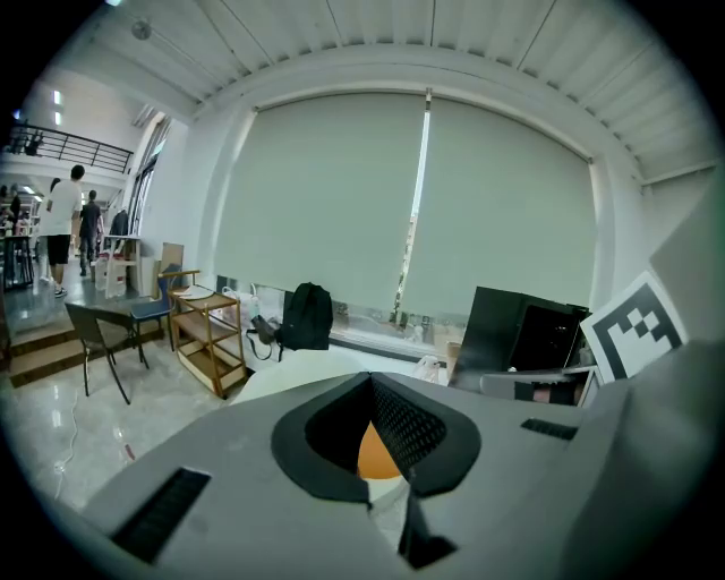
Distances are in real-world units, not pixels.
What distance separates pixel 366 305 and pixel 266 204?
1106mm

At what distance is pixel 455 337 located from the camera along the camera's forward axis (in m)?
1.384

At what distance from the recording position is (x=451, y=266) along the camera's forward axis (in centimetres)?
101.0

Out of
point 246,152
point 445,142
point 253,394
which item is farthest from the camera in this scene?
point 246,152

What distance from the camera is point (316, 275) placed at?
115.8 cm

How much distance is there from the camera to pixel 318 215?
1.112 m

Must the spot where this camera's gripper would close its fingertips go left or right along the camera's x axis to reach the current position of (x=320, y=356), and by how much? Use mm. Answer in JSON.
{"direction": "left", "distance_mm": 264}

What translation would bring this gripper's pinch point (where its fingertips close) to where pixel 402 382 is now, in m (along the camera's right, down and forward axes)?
(0.013, 0.000, -0.020)

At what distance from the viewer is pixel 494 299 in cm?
61.8

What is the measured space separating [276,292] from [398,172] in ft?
4.482

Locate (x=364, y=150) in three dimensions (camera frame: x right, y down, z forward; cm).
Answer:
(-1.3, -99.1, 101.6)

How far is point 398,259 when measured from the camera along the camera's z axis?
1.066 meters

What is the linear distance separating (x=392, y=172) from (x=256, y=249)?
3.810 ft

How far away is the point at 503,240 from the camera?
0.932 m

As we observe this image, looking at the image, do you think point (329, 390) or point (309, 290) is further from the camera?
point (309, 290)

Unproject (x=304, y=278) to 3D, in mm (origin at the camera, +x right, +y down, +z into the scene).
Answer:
(-439, -83, 1173)

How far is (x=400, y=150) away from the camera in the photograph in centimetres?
98.1

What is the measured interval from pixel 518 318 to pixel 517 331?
0.140 feet

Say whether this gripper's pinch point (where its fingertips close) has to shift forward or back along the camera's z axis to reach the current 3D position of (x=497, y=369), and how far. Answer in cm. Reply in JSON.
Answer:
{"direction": "forward", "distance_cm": 38.0}

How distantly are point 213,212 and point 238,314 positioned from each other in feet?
3.420

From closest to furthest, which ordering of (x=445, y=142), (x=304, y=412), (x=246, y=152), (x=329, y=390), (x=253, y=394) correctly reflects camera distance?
(x=304, y=412) < (x=329, y=390) < (x=253, y=394) < (x=445, y=142) < (x=246, y=152)

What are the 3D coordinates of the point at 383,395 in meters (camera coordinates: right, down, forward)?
(0.010, 0.061, 0.089)

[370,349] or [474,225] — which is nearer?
[474,225]

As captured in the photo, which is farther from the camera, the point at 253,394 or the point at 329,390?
the point at 253,394

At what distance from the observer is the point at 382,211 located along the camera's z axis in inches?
41.28

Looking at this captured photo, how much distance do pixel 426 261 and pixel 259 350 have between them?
125.3 centimetres

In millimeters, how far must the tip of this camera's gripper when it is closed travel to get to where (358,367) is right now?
863
